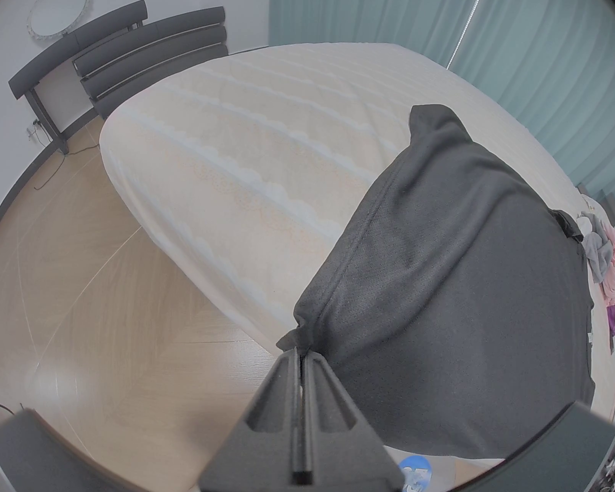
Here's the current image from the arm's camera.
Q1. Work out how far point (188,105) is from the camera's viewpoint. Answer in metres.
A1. Close to 0.212 m.

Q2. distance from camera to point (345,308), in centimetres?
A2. It's about 12.2 cm away.

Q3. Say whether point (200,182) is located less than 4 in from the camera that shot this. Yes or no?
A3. no

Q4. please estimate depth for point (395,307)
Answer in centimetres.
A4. Roughly 12.6 cm.

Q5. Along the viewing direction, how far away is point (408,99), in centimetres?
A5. 30.1 cm or so.

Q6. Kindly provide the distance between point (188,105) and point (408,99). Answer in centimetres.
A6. Just about 37.4 cm.

